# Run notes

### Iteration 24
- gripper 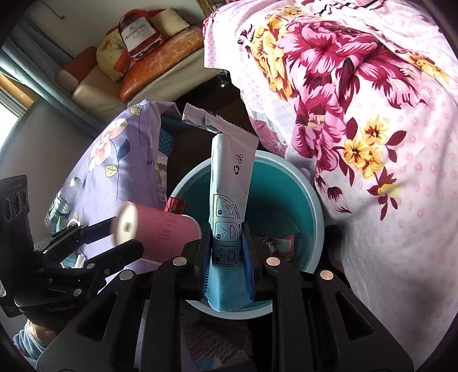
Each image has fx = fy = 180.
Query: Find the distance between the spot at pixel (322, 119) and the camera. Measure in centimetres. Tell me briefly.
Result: Approximately 14.8 cm.
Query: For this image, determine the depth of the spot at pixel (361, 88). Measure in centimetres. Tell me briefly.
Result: It's about 9.3 cm away.
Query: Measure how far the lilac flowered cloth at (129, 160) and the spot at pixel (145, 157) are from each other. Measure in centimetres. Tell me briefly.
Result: Roughly 4.5 cm.
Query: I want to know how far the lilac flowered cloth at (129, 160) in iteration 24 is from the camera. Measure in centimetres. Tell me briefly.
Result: It's roughly 30.1 cm from the lens.

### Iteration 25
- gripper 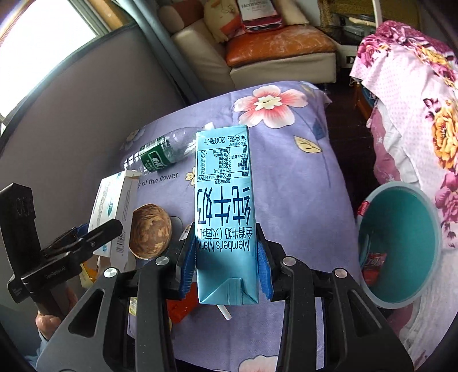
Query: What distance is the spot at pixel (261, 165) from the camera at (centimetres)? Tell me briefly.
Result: Roughly 28.5 cm from the viewpoint.
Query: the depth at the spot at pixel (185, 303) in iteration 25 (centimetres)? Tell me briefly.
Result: About 20.3 cm from the camera.
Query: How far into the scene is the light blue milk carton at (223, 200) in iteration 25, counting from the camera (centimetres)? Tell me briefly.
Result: I'd estimate 10.6 cm.
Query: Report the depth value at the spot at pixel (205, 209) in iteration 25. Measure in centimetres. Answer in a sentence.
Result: The spot at pixel (205, 209) in iteration 25 sits about 10.7 cm away.
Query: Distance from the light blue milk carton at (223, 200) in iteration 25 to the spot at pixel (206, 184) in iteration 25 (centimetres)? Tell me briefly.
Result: The distance is about 1.5 cm.
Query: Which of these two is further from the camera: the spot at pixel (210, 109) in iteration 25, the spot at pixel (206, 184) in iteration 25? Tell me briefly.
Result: The spot at pixel (210, 109) in iteration 25, it's more distant.
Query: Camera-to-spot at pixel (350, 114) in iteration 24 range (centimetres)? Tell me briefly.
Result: That's 10.9 cm.
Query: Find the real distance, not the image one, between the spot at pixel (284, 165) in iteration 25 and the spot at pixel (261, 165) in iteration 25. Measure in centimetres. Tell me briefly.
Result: Somewhere around 3.9 cm.
